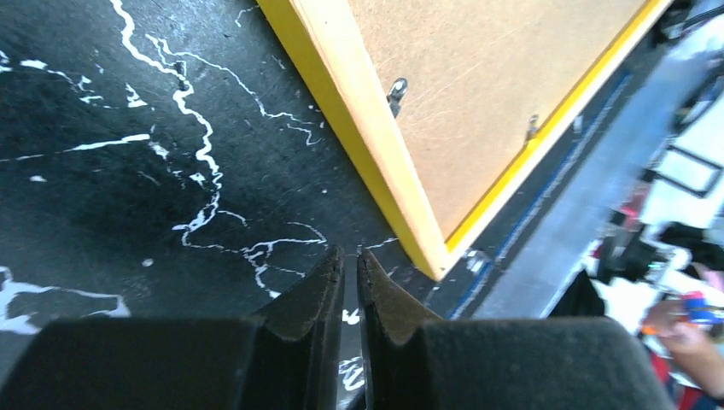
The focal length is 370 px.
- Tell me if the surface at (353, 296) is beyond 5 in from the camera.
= Yep
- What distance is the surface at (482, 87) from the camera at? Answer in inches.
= 7.1
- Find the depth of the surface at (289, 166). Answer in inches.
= 5.4
